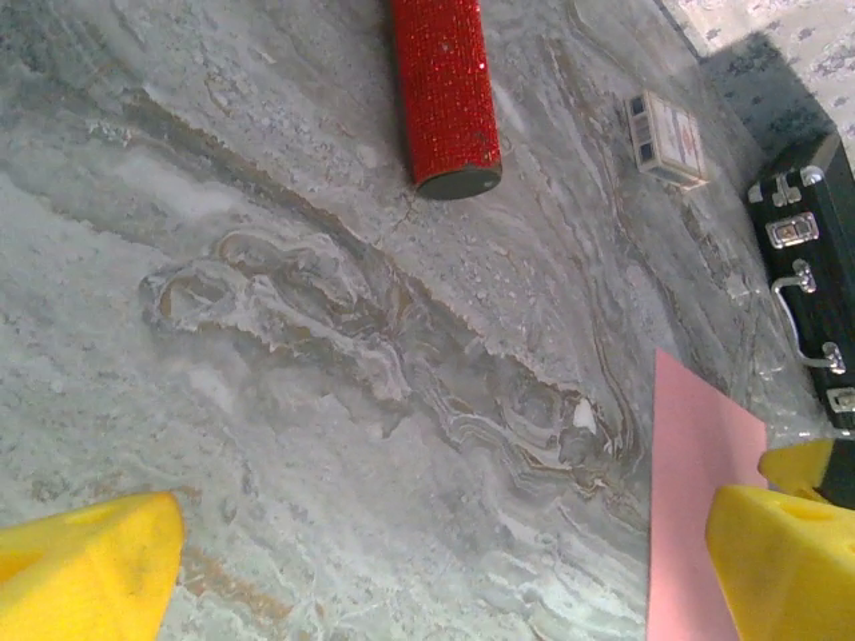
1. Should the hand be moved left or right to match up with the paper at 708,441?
Right.
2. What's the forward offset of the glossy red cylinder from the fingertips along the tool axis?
About 16.8 cm.
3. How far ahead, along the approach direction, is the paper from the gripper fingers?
About 24.4 cm.
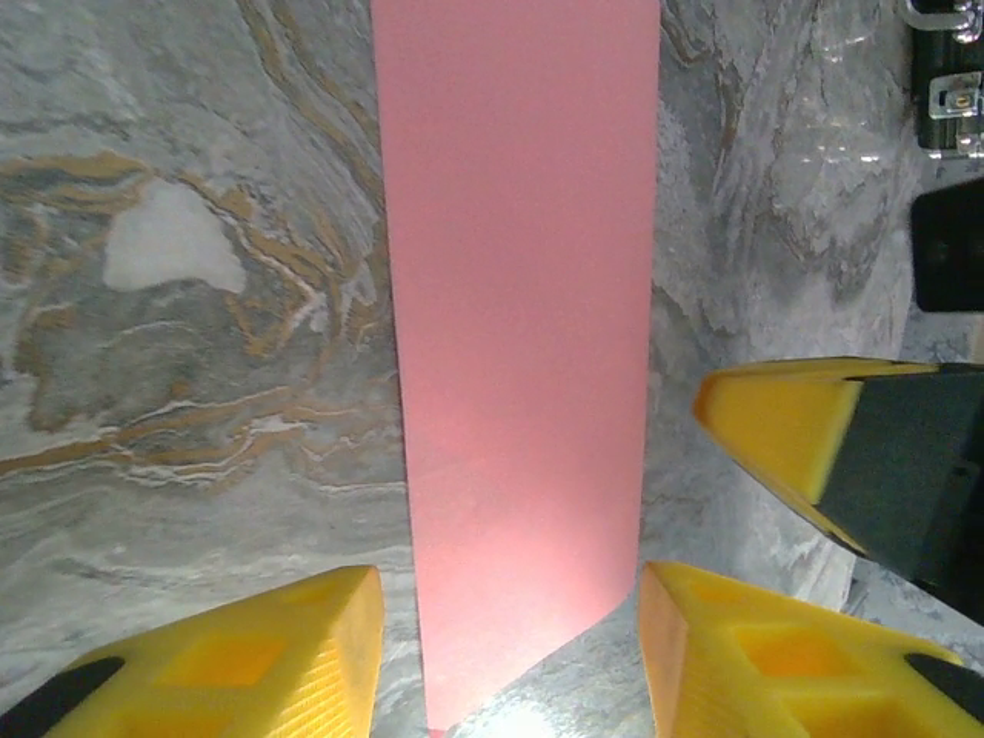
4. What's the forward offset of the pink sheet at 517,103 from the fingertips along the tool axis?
About 9.0 cm.
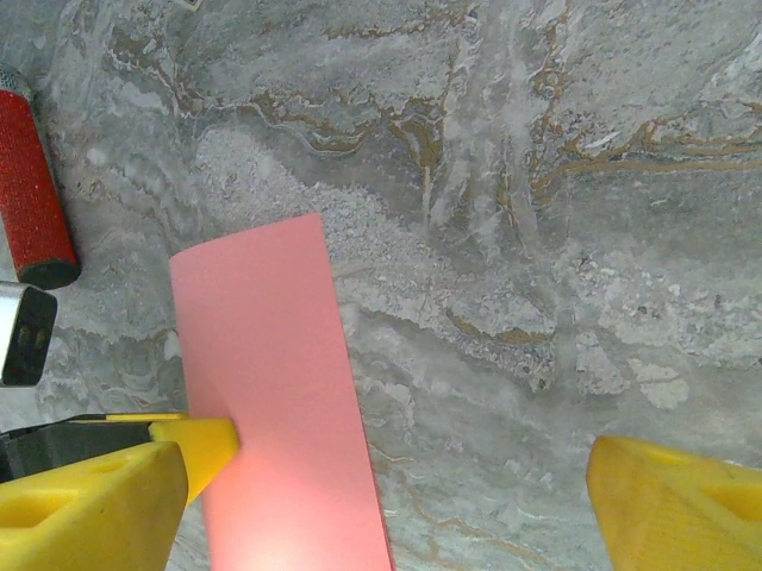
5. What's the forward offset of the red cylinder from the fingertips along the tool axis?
About 24.5 cm.
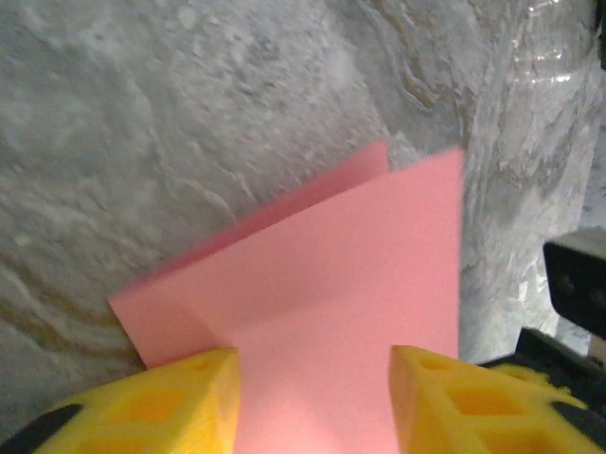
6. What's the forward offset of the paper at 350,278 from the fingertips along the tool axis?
About 4.2 cm.
